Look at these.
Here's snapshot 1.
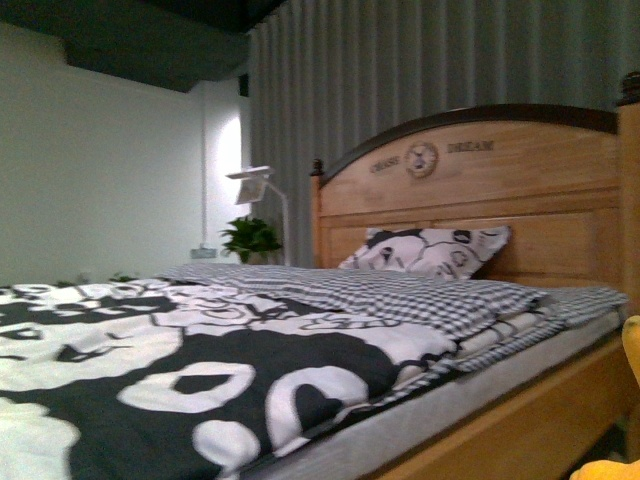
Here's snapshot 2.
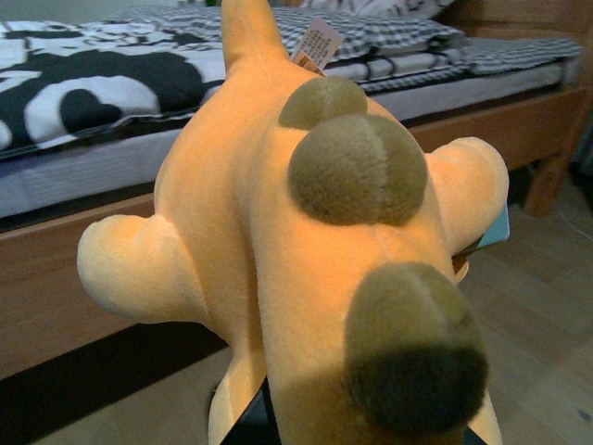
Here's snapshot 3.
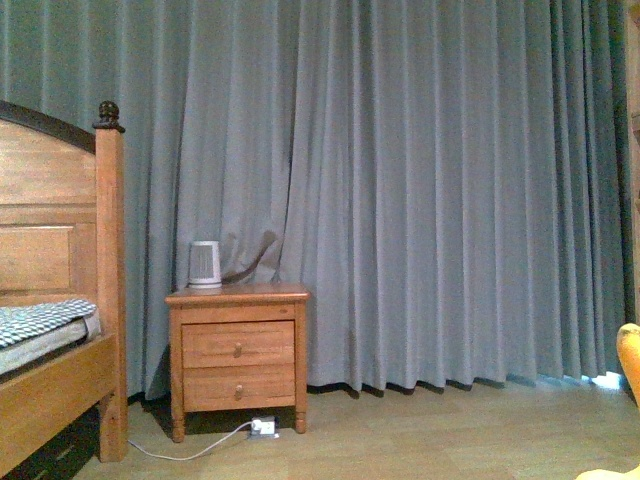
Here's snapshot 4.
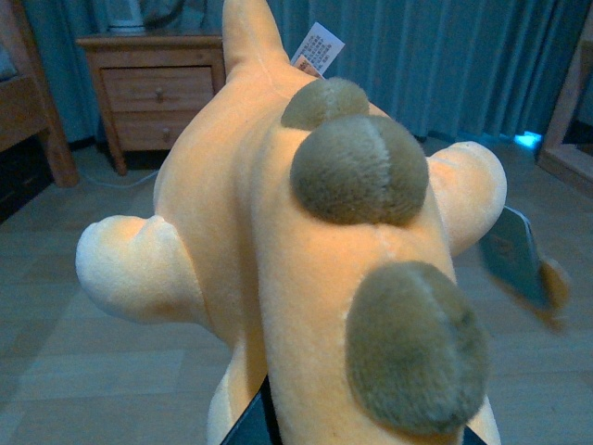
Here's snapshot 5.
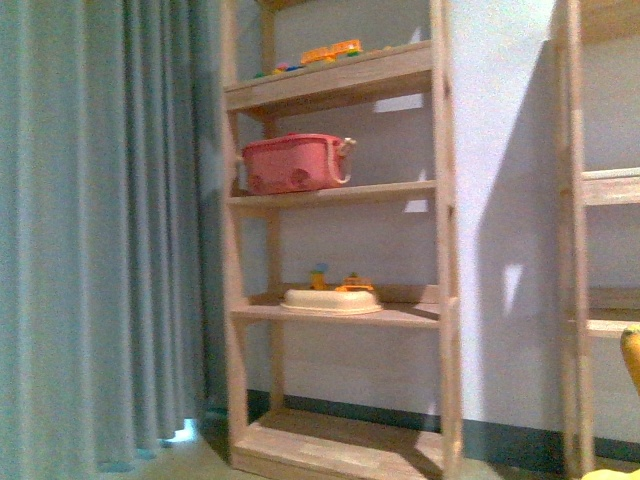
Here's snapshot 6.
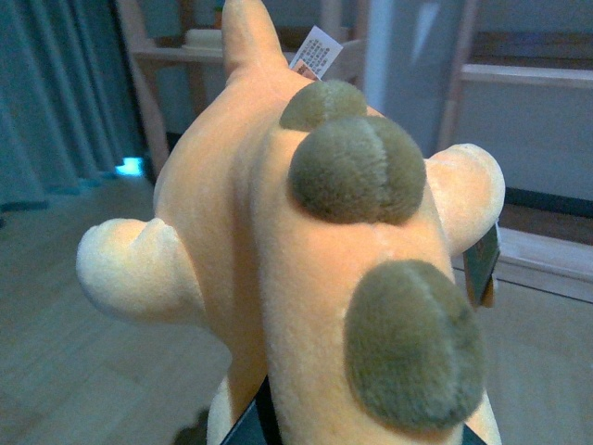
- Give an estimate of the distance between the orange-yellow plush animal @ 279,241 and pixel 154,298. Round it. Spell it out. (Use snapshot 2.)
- Eight centimetres.
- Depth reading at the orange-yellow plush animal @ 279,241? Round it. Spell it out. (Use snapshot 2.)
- Six centimetres.
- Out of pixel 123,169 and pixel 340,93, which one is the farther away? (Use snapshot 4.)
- Pixel 123,169.
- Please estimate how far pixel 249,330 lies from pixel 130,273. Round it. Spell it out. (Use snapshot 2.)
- Five centimetres.
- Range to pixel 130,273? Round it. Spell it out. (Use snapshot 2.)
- Thirteen centimetres.
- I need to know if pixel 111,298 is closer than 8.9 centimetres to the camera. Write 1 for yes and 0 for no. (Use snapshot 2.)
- 0
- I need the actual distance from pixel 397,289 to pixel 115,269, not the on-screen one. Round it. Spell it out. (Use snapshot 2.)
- Eleven centimetres.
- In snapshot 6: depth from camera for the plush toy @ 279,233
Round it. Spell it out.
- Seven centimetres.
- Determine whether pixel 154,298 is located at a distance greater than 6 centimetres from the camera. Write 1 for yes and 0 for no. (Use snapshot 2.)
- 1
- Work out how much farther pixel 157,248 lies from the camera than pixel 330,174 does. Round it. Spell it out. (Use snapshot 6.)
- Eight centimetres.
